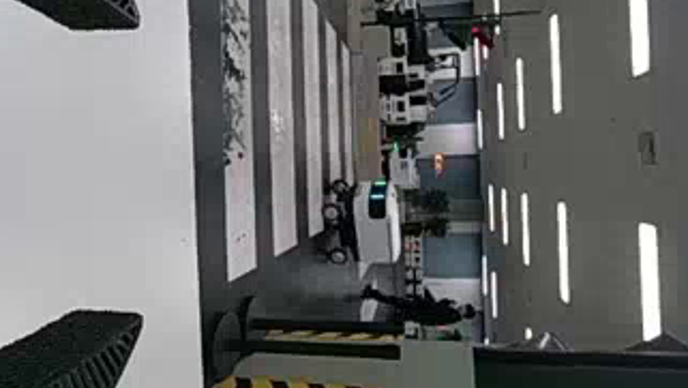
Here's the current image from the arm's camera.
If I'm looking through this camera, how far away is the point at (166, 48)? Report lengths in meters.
0.543 meters.

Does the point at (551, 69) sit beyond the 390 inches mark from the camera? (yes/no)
No.

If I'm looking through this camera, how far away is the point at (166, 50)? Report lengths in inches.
21.4 inches.

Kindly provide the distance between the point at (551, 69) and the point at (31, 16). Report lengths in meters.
6.705 meters.

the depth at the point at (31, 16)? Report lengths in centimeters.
35.0 centimeters.

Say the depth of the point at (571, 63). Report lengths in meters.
5.440 meters.

